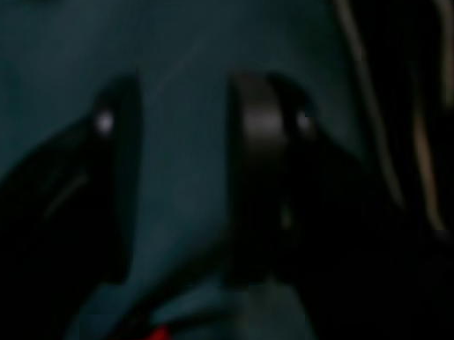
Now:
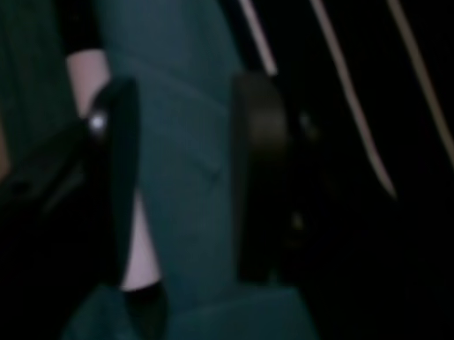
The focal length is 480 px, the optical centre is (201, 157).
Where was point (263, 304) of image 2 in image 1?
out of view
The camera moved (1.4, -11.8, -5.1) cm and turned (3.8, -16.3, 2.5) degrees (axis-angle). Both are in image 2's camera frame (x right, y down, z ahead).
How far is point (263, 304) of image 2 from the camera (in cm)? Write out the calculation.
Same point in image 1: out of view, so can't triangulate
Depth ≈ 20.0 cm
